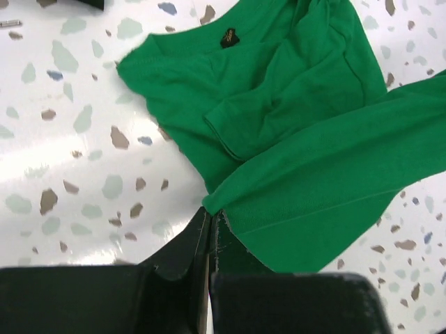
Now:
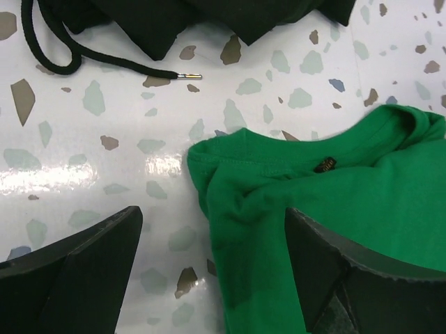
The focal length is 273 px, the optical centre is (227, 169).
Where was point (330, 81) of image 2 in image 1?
[160, 5]
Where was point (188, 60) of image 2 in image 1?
out of view
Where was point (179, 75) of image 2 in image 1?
out of view
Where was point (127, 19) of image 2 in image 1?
out of view
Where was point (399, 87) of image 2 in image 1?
out of view
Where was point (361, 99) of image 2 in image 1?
[196, 18]
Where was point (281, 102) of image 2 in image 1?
[110, 35]
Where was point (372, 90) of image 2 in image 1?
[208, 6]
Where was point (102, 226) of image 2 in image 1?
on the gripper
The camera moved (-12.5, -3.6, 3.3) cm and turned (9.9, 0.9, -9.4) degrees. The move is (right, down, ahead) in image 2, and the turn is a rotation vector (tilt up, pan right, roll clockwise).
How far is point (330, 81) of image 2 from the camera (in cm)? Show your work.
In image 1: (160, 5)
Lens distortion: small
Corrected for the turn = (160, 5) rotated by (-9.9, -0.9, 9.4) degrees = (183, 55)
Parallax in x = 183 − 330 = -147 px
Pixels from centre = 183 − 227 = -44 px
Depth = (focal length × move right − pixels from centre × move ahead) ÷ parallax = (273 × (-12.5) − (-44) × 3.3) ÷ (-147) = (-3412.5 − (-145.2)) ÷ (-147) = -3267.3 ÷ (-147) = 22.2 cm
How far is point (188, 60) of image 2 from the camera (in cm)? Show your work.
In image 1: out of view, so can't triangulate
Depth ≈ 18.7 cm
